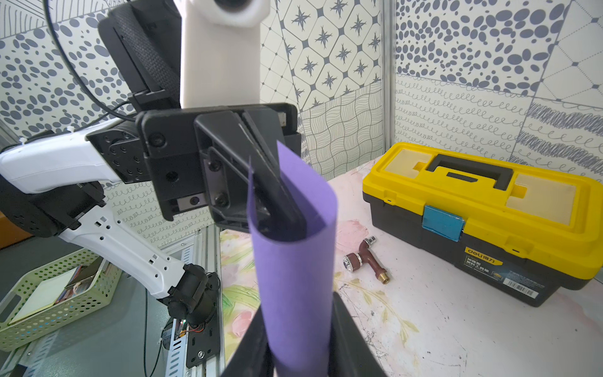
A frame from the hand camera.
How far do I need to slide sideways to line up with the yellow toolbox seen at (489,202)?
Right 32.3 cm
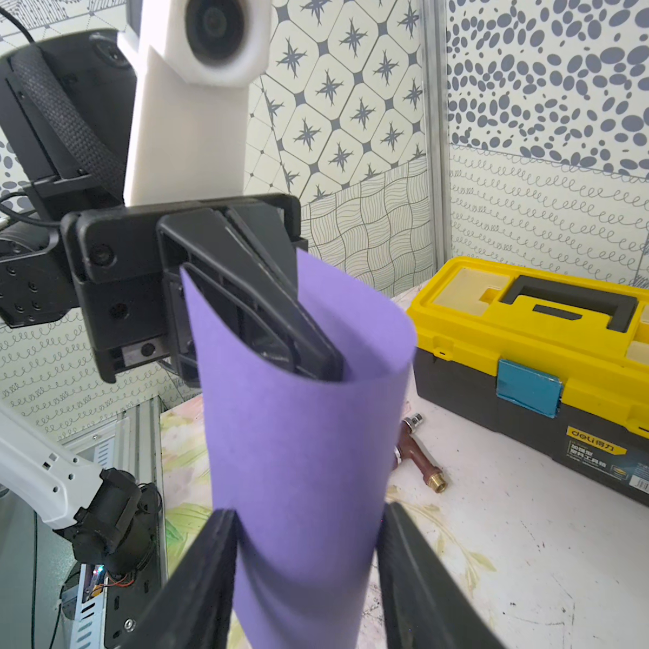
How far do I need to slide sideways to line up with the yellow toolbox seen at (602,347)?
Right 31.7 cm
